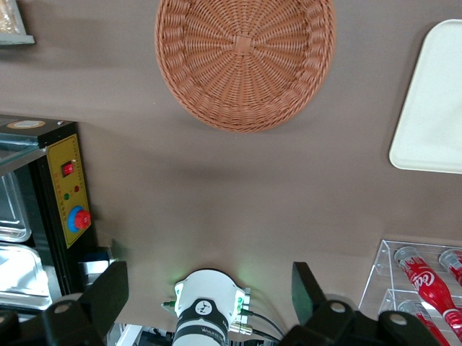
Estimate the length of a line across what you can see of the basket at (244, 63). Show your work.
Physical size ≈ 28.3 cm
Opposite edges: (159, 65), (328, 65)
Apparent size = 328 − 159 = 169 px
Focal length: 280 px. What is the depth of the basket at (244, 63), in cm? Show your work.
Distance = focal length × physical size ÷ apparent size = 280 × 28.3 ÷ 169 = 46.9 cm
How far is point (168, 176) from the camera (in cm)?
62.4
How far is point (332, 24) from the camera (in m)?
0.429
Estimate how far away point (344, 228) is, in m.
0.639
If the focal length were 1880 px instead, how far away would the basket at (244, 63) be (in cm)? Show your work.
Distance = focal length × physical size ÷ apparent size = 1880 × 28.3 ÷ 169 = 314.8 cm
